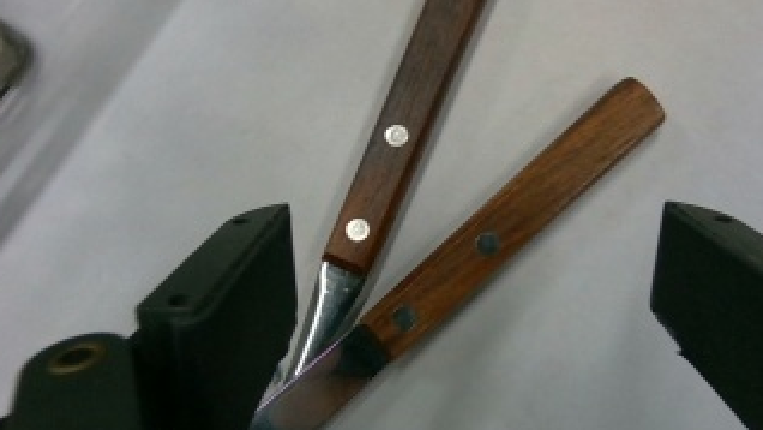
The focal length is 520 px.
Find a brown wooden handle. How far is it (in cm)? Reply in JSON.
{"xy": [622, 118], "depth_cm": 13.8}
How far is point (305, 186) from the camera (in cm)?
14.5
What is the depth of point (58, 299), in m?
0.139
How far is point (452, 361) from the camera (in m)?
0.136
